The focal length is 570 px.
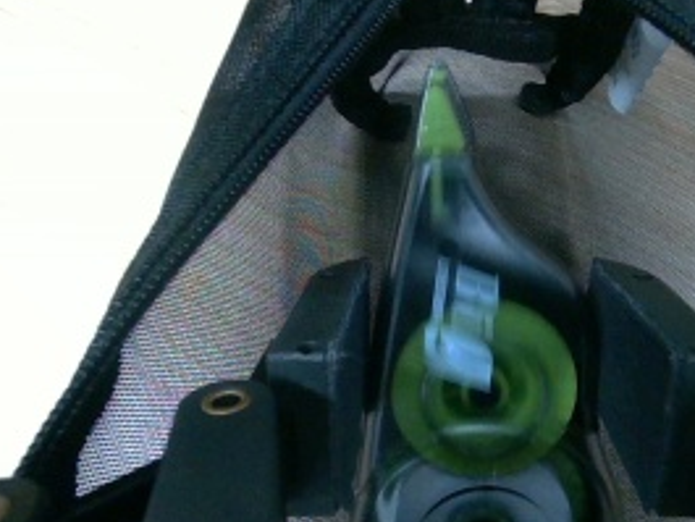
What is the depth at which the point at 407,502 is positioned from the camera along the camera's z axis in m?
0.07

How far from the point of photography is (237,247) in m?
0.14

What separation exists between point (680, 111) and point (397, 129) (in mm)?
76

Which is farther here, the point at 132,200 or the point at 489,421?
the point at 132,200

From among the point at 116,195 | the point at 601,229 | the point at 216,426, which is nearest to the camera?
the point at 216,426

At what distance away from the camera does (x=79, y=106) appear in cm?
16.6

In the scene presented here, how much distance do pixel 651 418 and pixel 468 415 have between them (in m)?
0.02

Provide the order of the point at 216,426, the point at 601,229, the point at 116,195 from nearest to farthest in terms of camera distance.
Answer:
1. the point at 216,426
2. the point at 601,229
3. the point at 116,195

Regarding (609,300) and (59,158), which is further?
(59,158)

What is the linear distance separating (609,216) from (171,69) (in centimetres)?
12.4

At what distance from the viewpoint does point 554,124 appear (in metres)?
0.15

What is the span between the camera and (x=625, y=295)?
7.8 cm

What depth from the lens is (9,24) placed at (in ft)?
0.58

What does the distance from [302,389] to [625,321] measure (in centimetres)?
4.6

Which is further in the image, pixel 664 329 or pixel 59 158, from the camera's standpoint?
pixel 59 158

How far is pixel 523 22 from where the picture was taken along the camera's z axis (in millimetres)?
101

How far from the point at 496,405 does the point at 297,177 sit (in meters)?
0.09

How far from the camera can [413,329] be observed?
0.271 ft

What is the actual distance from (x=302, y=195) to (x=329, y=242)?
0.049ft

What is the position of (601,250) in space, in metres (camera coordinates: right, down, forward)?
(0.063, -0.003, 0.135)

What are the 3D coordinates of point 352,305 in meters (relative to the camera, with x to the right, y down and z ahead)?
(0.001, 0.007, 0.083)

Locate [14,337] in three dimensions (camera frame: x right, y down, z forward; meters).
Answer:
(-0.081, 0.019, 0.150)

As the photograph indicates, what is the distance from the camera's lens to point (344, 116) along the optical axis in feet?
0.47
